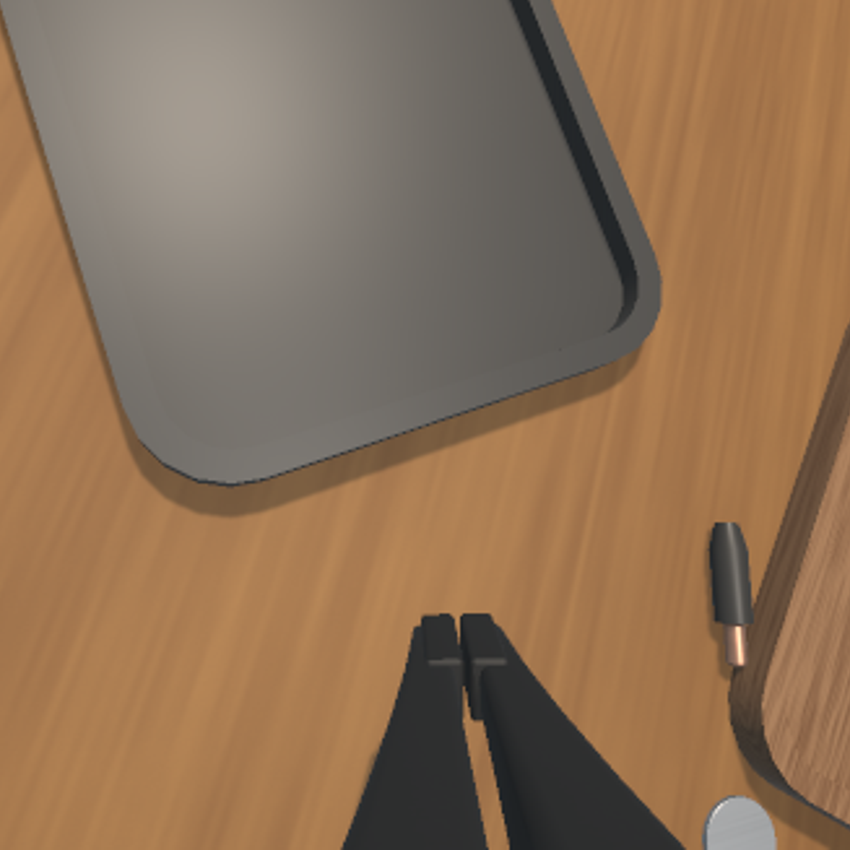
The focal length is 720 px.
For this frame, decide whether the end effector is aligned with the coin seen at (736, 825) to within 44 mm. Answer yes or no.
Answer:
no
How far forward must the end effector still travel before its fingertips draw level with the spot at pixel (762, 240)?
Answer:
104 mm
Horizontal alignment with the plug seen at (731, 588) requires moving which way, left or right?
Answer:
right
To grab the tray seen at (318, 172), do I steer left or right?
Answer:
left
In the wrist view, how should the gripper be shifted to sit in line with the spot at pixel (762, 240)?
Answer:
right by 107 mm and up by 89 mm
